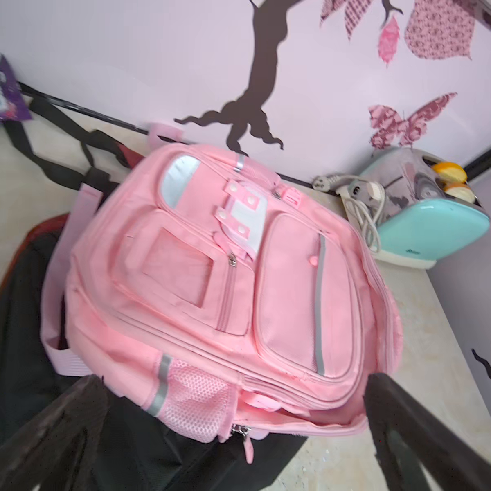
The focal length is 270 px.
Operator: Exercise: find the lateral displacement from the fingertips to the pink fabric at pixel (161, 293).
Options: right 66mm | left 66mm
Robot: left 66mm
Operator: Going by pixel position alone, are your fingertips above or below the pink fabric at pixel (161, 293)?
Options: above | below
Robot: below
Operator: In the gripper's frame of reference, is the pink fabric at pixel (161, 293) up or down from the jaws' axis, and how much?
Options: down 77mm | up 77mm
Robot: down 77mm
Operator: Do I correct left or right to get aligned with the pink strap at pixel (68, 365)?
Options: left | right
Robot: left
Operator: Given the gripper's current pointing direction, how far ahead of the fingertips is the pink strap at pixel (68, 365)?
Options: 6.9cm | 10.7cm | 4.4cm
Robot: 10.7cm
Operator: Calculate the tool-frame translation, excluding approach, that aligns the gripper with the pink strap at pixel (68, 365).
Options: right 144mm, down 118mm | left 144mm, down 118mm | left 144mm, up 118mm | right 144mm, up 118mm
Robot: left 144mm, down 118mm
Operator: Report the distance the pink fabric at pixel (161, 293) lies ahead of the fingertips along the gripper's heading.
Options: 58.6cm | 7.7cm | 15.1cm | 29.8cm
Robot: 15.1cm
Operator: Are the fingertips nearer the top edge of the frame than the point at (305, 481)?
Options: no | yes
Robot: yes
